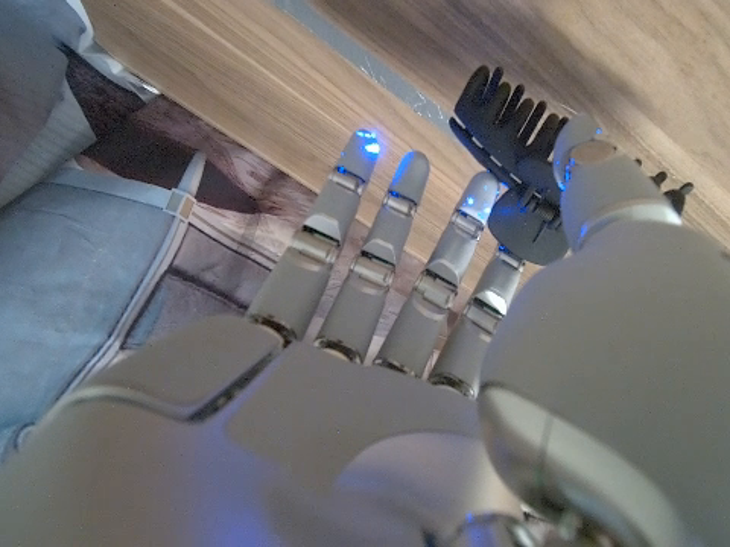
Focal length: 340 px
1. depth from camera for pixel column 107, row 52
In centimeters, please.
45.5 centimeters
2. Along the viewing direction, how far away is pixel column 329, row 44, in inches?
9.8 inches
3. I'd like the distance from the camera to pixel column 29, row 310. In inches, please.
15.0 inches
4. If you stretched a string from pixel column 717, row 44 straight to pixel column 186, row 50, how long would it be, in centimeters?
40.8 centimeters
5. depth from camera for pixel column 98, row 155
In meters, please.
0.428 meters
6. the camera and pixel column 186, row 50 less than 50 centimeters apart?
yes
